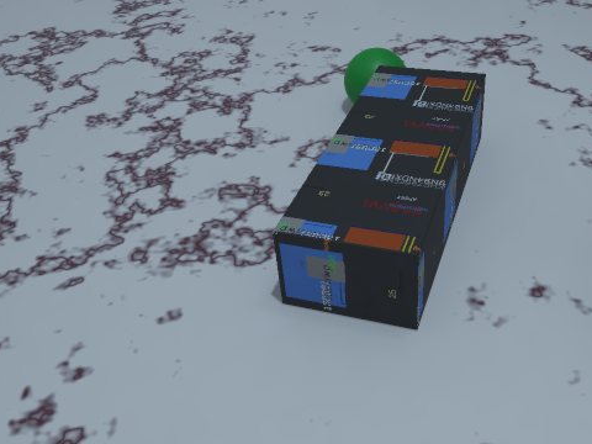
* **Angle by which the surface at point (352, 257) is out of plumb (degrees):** 0
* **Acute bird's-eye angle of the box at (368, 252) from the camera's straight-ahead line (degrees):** 25
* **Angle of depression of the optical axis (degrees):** 37
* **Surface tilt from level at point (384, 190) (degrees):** 0
